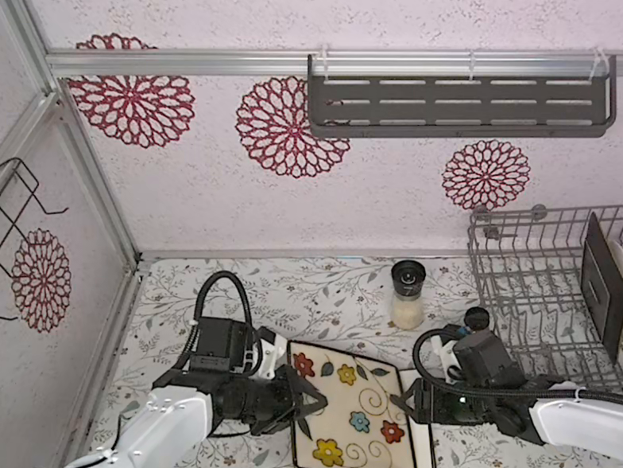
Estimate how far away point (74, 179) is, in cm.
107.5
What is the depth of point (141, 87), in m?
0.992
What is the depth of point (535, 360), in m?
1.059
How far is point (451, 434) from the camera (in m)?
0.974
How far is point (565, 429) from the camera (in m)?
0.647
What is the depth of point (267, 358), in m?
1.075
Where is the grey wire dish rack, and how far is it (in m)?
(527, 258), 1.234 m
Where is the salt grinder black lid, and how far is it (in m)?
(409, 276), 1.042 m
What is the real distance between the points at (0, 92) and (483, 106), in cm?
73.0
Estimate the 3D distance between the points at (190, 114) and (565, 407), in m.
0.799
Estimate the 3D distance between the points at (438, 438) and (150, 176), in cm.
72.2
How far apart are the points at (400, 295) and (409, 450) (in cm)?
27.6
